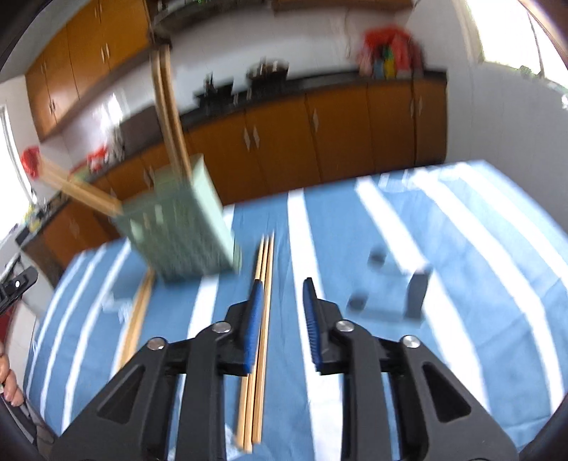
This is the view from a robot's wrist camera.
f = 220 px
Seen from the camera, point (460, 256) lies at a depth of 220 mm.
Along the camera's viewing axis, point (274, 251) is 314 mm out.
The distance between the camera and point (172, 304) comes out to 273 mm.
Point (328, 59) is at a depth of 1413 mm.
The camera is separated from point (434, 126) by 1270 mm.
The distance between the lens and point (417, 93) is 1117 mm.
Point (333, 148) lies at roughly 1371 mm from the camera.
